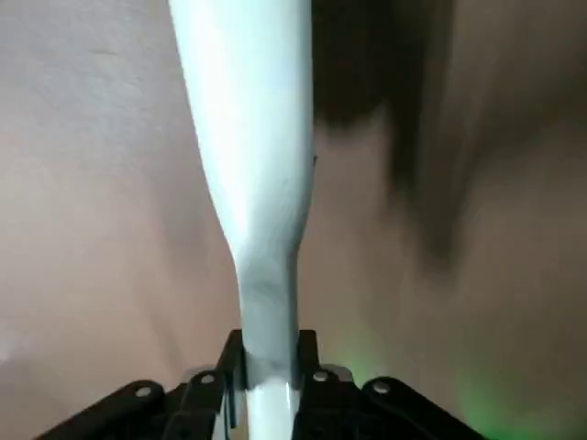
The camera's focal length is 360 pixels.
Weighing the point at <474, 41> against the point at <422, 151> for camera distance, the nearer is the point at <474, 41>.
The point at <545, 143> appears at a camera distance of 184 millimetres.
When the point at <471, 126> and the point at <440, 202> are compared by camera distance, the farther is the point at <440, 202>.
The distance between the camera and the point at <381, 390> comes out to 100 millimetres.
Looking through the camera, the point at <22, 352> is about 363 millimetres away.
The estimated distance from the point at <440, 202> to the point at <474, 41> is 87 millimetres.
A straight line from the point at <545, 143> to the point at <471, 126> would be 40 millimetres long.
